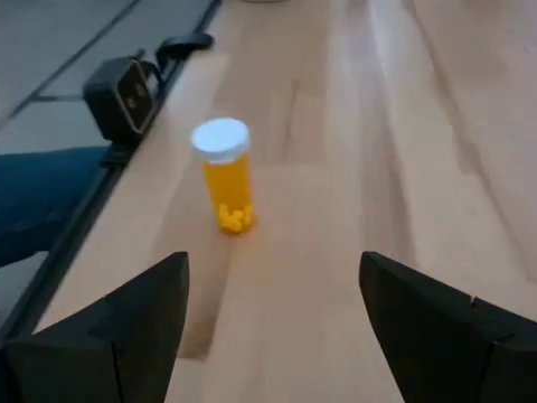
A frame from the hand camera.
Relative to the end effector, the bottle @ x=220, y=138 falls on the left.
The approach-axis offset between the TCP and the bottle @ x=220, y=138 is seven centimetres.
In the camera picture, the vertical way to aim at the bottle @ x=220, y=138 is up.
